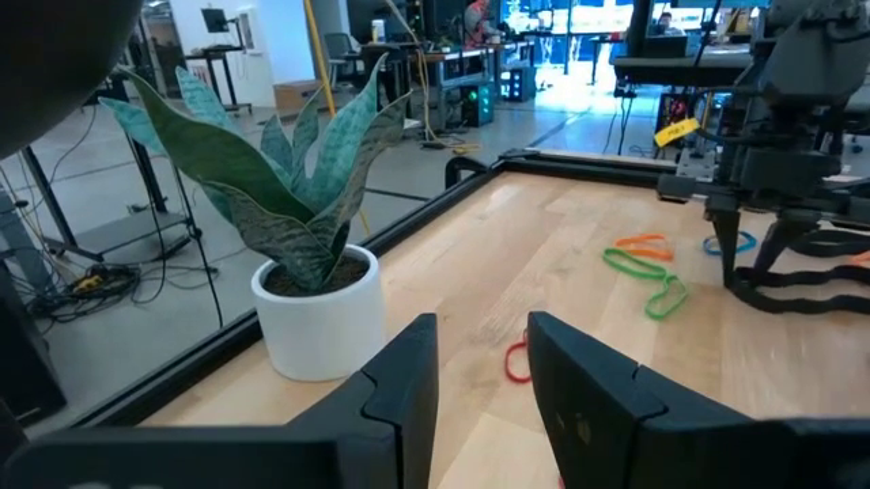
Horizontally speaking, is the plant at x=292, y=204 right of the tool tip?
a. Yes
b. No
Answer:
b. No
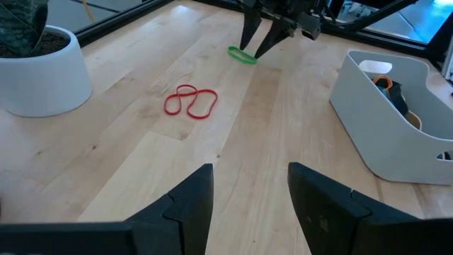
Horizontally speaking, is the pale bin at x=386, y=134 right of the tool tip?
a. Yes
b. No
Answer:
a. Yes
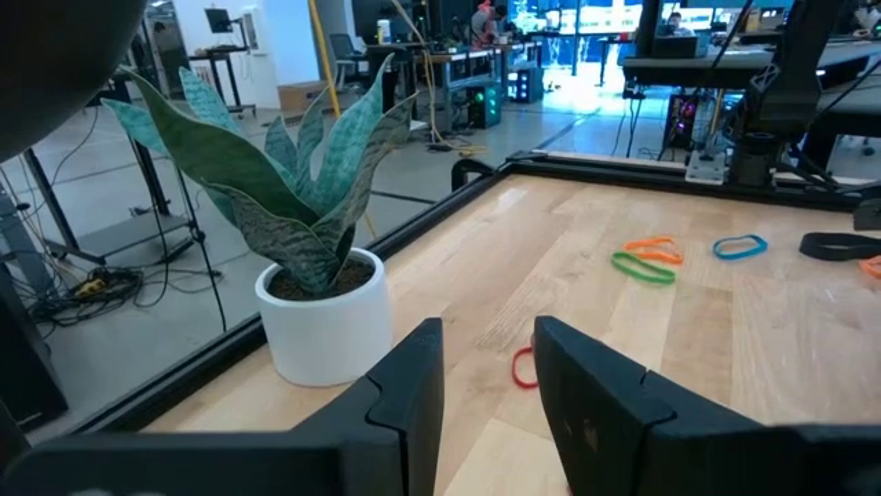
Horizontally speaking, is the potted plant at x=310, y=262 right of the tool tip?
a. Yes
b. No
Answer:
b. No
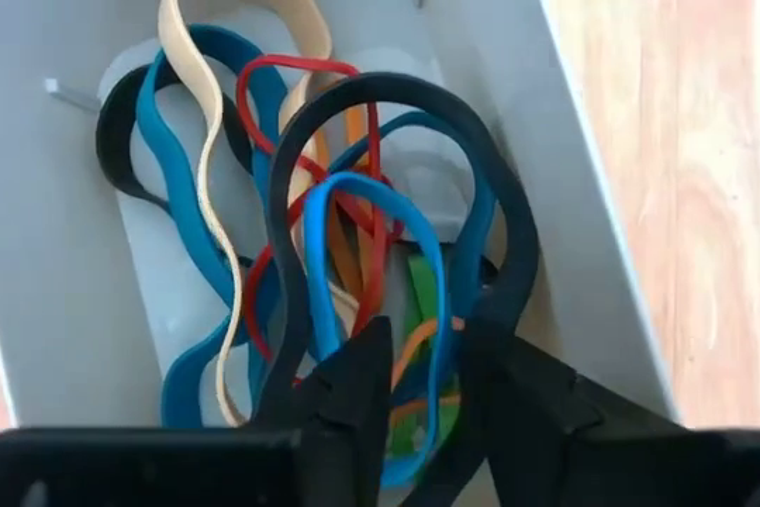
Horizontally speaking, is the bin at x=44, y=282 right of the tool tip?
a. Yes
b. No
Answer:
b. No
